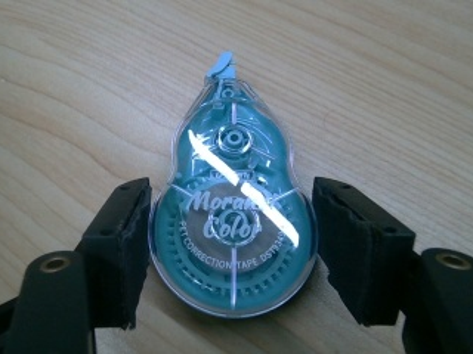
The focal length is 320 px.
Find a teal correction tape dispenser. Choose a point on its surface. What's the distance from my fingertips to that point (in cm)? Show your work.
Where the fingertips would meet: pixel (228, 201), depth ≈ 11.2 cm
Teal correction tape dispenser: pixel (232, 230), depth ≈ 8.2 cm
Forward = object depth - fingertip depth = 8.2 - 11.2 = -3.0 cm
Right of the fingertips ≈ -0.1 cm
Down from the fingertips ≈ 0.5 cm
Straight-line distance = √(forward² + right² + down²) = √((-3.0)² + (-0.1)² + 0.5²) = 3.0 cm
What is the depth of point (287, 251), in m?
0.08
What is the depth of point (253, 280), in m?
0.08
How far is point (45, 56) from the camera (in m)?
0.14
